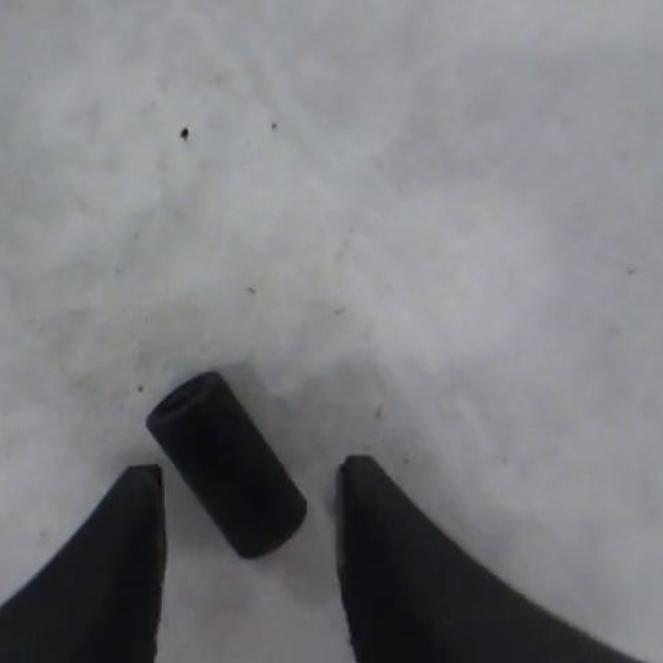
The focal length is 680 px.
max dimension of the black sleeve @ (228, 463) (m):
0.038
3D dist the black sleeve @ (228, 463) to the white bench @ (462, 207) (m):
0.068
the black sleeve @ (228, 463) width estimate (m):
0.017
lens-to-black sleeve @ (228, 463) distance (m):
0.131
